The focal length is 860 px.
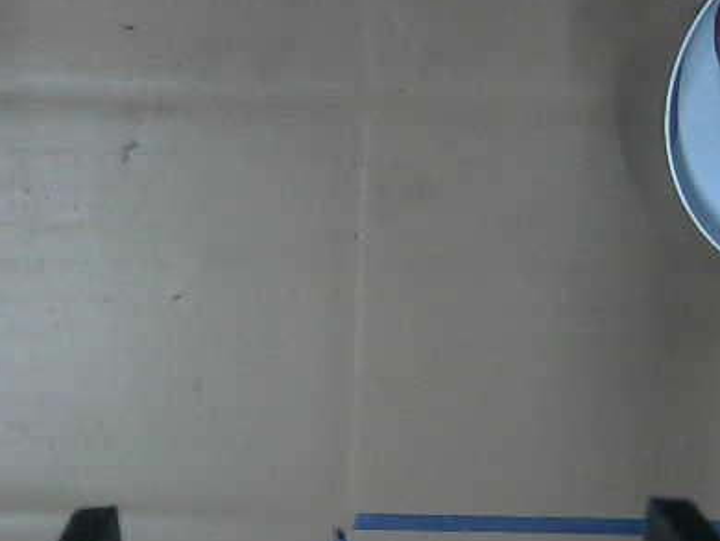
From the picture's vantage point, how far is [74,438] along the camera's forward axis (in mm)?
469

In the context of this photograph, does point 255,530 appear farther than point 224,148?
Yes

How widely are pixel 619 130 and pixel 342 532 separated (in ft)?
0.874

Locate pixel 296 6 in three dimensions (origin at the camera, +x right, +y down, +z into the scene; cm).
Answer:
(-3.2, -13.1, 41.8)

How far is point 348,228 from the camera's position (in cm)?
44.8

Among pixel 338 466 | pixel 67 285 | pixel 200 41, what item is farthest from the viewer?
pixel 338 466

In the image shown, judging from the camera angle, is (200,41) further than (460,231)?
No

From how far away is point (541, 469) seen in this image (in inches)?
19.27

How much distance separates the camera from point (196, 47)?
42.0 cm

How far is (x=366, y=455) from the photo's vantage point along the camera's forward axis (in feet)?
1.580

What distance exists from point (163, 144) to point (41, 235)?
0.265ft

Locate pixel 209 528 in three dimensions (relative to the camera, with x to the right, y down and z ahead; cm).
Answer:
(-8.5, 14.5, 48.8)

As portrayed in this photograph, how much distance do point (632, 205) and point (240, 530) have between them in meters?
0.278

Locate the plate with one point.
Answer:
[700,141]

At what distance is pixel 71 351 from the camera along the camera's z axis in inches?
17.98

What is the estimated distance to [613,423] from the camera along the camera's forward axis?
48.4 centimetres

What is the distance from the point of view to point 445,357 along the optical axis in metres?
0.470

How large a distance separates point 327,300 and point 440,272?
0.061m
